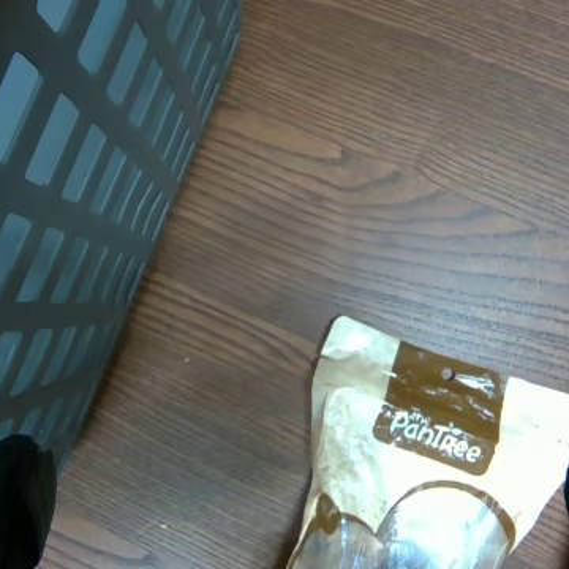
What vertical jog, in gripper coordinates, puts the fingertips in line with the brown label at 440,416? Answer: down: 13.0 cm
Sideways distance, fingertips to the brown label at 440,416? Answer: right: 8.7 cm
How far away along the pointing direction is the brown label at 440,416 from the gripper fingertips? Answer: 16.7 cm
